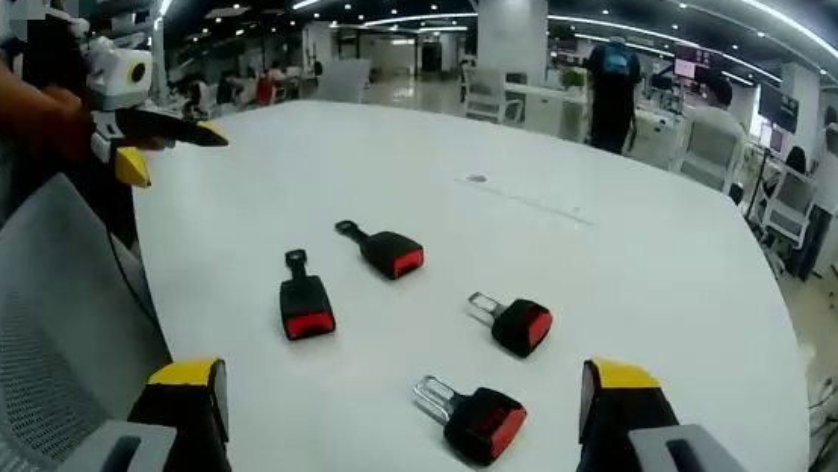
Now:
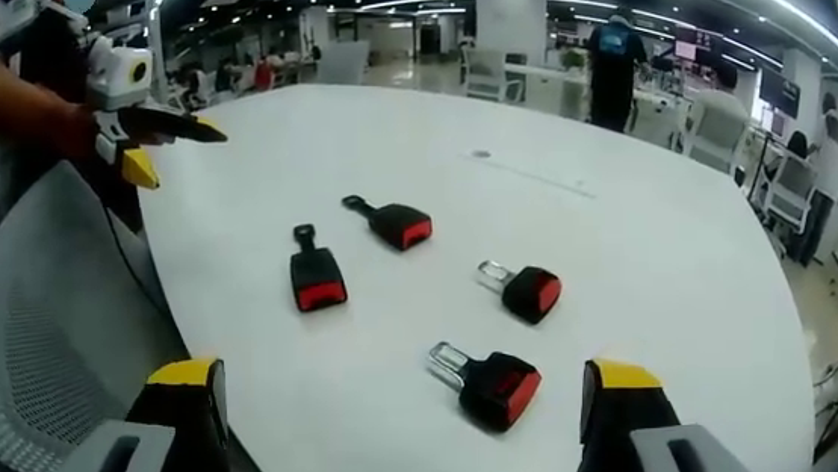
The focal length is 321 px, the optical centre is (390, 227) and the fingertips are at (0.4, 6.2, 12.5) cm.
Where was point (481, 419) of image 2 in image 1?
[465, 454]
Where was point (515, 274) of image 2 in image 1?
[505, 307]
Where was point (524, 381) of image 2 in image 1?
[508, 418]
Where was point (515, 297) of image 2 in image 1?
[504, 330]
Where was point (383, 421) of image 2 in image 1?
[368, 453]
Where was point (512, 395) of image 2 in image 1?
[495, 431]
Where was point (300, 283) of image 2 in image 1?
[289, 311]
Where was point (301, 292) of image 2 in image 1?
[290, 321]
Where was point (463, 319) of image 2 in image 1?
[451, 353]
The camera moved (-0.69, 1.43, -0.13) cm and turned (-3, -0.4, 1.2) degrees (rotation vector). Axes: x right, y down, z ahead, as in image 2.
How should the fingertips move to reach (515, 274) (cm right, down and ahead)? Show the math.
Match in image 1: (505, 307)
Lens distortion: too large to triangulate
Estimated depth ≈ 32.4 cm
Right of the camera ≈ 13.4 cm
Down from the camera ≈ 5.0 cm
Offset = (right, down, depth) − fingertips = (13.4, 5.0, 32.4) − (0.4, 6.2, 12.5) = (13.0, -1.2, 19.9) cm
Would closing now pinch that exact spot? no
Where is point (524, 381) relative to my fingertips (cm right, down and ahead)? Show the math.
Match in image 1: (508, 418)
Lens distortion: too large to triangulate
Estimated depth ≈ 20.0 cm
Right of the camera ≈ 9.8 cm
Down from the camera ≈ 11.2 cm
Offset = (right, down, depth) − fingertips = (9.8, 11.2, 20.0) − (0.4, 6.2, 12.5) = (9.4, 5.0, 7.5) cm
Would closing now pinch that exact spot? no
